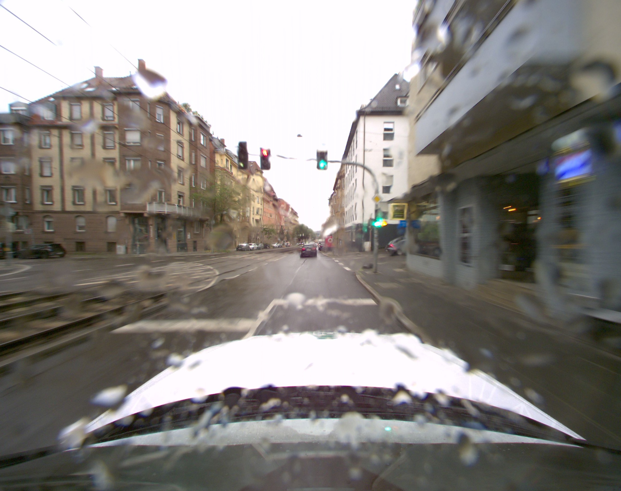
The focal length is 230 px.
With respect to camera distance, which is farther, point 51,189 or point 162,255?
point 51,189

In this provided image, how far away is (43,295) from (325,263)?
13.3 m

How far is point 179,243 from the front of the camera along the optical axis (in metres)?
30.7

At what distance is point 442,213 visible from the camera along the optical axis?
24.6ft

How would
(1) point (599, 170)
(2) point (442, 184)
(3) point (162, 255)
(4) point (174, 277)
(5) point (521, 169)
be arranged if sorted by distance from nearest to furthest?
(1) point (599, 170) → (5) point (521, 169) → (2) point (442, 184) → (4) point (174, 277) → (3) point (162, 255)

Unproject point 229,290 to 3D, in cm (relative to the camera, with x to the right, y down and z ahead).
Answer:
(-280, 151, 764)

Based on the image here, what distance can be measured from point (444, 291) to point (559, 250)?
2.72 m

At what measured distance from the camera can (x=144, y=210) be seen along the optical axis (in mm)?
26376

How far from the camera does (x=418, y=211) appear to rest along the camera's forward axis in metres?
10.7

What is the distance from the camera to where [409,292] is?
6.64 meters

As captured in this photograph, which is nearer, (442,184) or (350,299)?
(350,299)

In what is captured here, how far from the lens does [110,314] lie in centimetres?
537

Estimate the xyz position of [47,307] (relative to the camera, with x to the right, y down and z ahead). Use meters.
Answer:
(-7.10, 1.66, 6.16)

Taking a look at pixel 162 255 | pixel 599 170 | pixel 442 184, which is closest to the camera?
pixel 599 170

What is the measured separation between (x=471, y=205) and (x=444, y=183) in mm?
1216

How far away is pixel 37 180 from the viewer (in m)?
27.5

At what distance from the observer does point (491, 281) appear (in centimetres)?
628

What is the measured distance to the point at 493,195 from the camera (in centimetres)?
638

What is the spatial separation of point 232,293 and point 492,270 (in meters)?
7.62

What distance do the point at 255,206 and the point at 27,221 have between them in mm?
42339

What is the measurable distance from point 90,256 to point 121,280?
74.8 ft

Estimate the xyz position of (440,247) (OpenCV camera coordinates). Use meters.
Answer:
(4.18, 0.11, 7.70)
